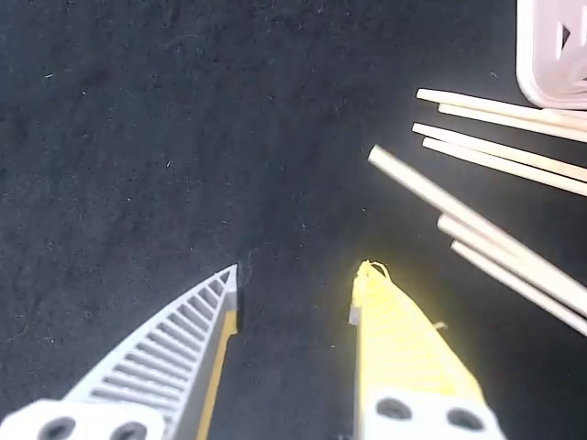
(1) depth from camera for the basket at (x=550, y=55)
1. 7.5 inches 2. 13.3 inches 3. 4.2 inches 4. 23.7 inches
Solution: 1
(2) Tell me how far into the scene the loose chopsticks at (x=477, y=221) sits, measured from the camera.
1. 13.7 inches 2. 8.0 inches
Solution: 2
(3) Please report the distance between the lens and point (x=232, y=209).
1. 26.9 inches 2. 8.3 inches 3. 14.9 inches
Solution: 2
(4) Give me the depth of point (x=26, y=183).
1. 5.4 inches 2. 8.5 inches
Solution: 2
(5) Checking: how far is the basket at (x=550, y=55) from point (x=35, y=49)?
1. 9.7 inches 2. 15.0 inches
Solution: 1
